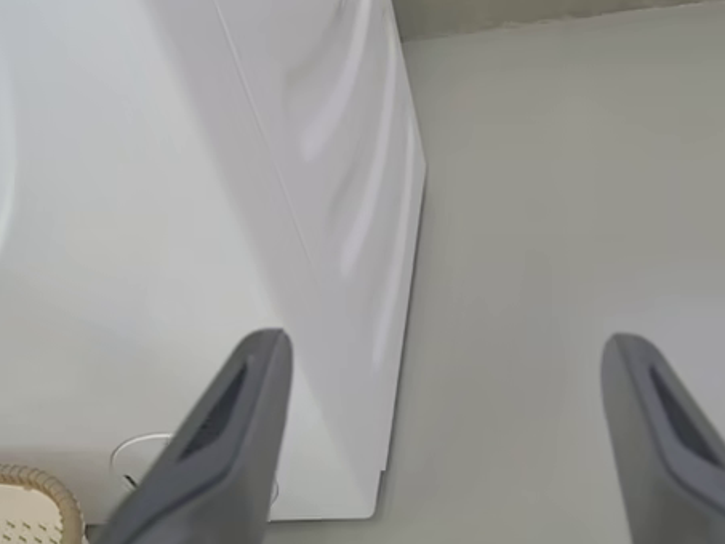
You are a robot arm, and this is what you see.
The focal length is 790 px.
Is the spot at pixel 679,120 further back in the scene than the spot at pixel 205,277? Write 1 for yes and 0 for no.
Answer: 1
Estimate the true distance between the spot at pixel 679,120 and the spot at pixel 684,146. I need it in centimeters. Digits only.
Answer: 5.0
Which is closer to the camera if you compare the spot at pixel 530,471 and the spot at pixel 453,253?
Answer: spot at pixel 530,471
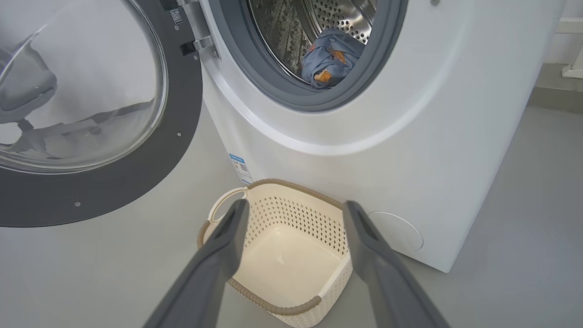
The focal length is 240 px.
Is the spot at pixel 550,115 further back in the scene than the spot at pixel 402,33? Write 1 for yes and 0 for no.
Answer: 1
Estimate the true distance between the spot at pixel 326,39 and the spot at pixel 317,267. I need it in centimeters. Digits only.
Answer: 46.3
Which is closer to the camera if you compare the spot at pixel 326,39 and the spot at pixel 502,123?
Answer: spot at pixel 502,123
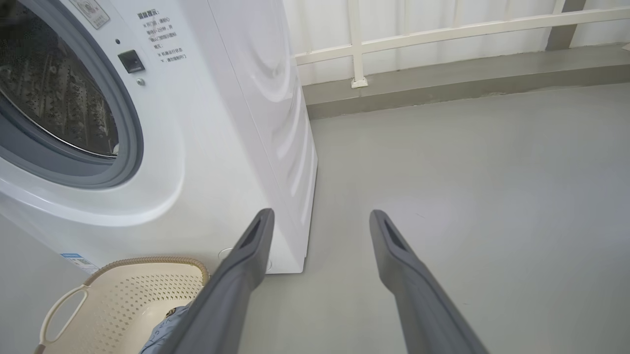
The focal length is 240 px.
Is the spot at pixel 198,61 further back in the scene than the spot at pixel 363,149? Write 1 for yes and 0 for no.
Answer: 0
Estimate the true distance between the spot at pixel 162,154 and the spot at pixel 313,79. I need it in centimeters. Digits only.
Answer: 105.9
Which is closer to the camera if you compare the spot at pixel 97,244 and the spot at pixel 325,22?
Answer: spot at pixel 97,244
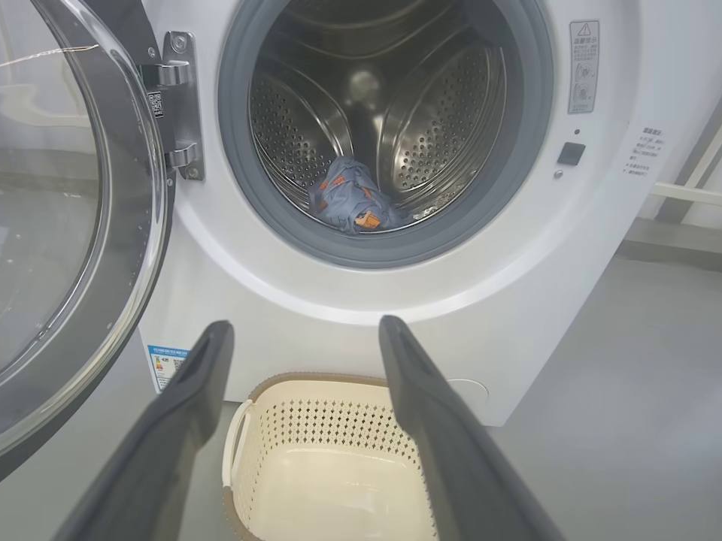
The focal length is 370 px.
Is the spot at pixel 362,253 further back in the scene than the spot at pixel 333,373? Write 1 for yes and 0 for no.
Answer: 0
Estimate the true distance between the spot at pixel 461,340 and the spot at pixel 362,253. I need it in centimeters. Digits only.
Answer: 18.9
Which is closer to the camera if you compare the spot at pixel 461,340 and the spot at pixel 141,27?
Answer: spot at pixel 141,27
